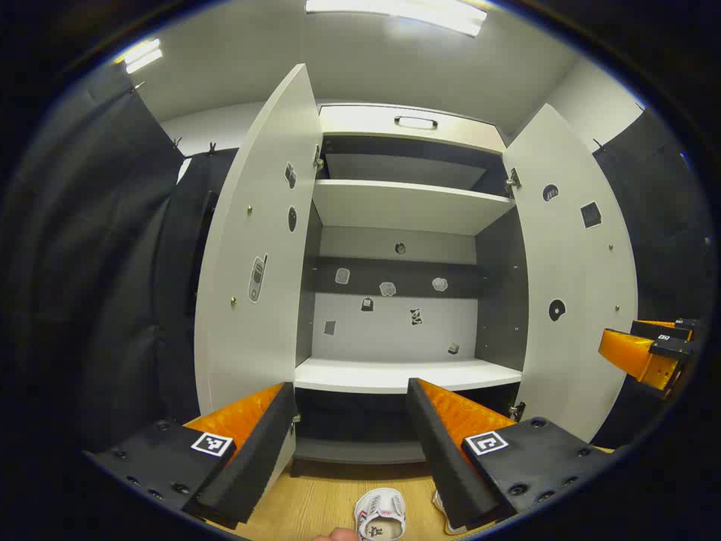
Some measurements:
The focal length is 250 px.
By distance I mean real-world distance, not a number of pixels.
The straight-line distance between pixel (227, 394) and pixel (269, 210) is 22.4 centimeters.
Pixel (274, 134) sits 23.4 centimeters from the camera.
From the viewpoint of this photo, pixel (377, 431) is 49.8 centimeters away.
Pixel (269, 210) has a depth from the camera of 25.8 centimeters.
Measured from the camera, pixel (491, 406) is 46.5 centimeters away.
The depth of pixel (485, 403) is 49.9 centimeters.
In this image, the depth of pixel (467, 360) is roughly 62.8 centimeters.
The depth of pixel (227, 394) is 15.6 centimeters.
